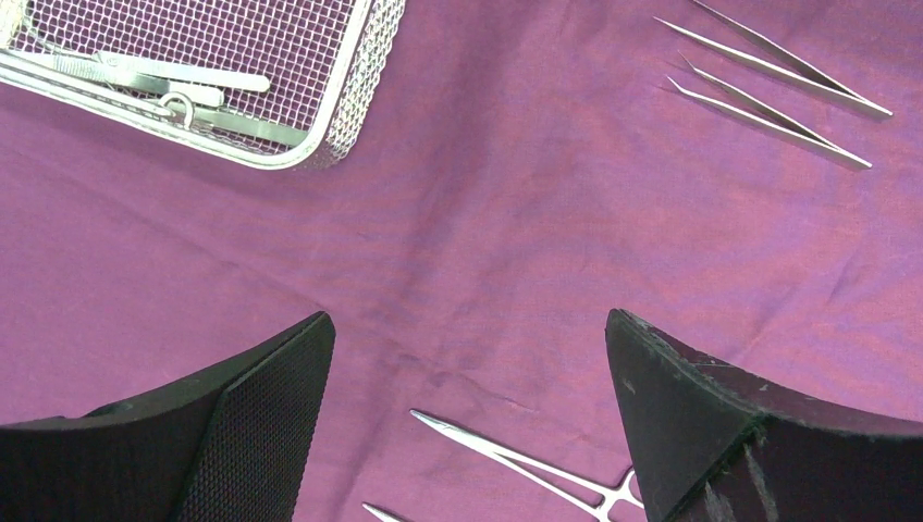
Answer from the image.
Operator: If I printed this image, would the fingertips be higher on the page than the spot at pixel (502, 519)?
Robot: yes
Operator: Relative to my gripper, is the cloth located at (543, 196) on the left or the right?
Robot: right
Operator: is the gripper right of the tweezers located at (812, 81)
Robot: no
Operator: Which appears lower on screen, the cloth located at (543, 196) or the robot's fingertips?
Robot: the robot's fingertips
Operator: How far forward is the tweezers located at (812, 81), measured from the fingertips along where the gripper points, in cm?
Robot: 15.5
